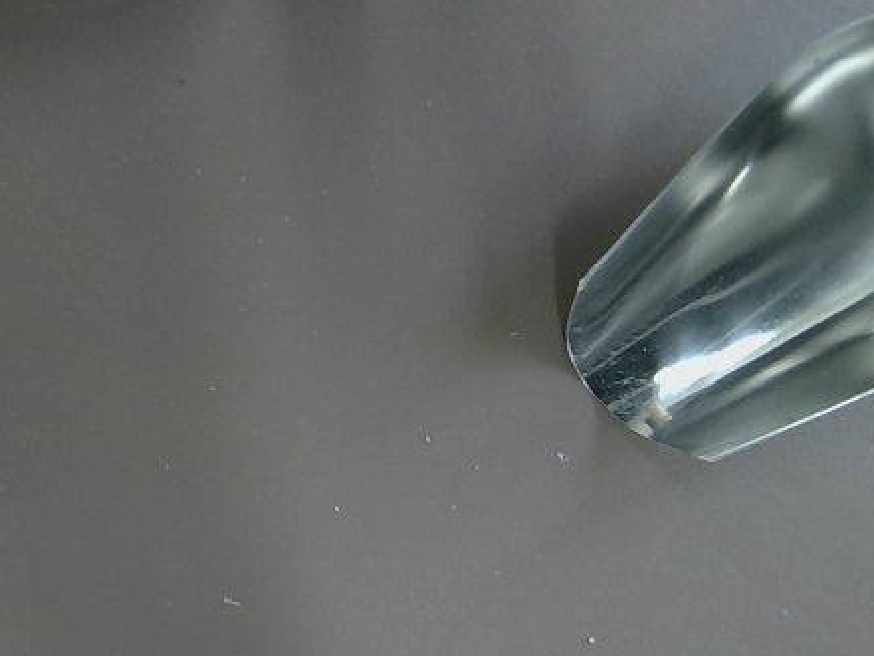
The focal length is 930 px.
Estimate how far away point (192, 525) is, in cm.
30.7
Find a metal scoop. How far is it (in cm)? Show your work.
Position in the image: (794, 313)
Edge pixels: (747, 107), (873, 391)
Apparent size = √((873 − 747)² + (391 − 107)²) = 311 px
Physical size ≈ 9.7 cm
Distance = focal length × physical size / apparent size = 930 × 9.7 / 311 = 29.0 cm
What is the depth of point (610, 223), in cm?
29.7
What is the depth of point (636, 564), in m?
0.31
